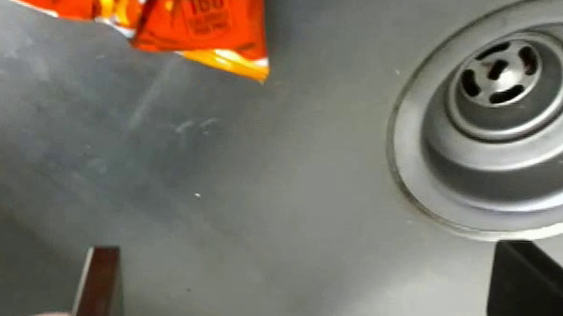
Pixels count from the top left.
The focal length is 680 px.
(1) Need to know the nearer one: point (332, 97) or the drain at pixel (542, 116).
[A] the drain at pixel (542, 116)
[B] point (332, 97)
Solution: [B] point (332, 97)
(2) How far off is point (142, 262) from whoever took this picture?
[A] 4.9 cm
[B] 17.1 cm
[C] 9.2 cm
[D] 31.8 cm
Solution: [D] 31.8 cm
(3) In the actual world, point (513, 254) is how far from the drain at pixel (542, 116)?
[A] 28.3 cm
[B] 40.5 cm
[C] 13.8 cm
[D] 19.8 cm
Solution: [D] 19.8 cm
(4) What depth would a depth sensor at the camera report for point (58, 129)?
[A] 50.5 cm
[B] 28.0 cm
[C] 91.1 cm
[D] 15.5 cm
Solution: [B] 28.0 cm
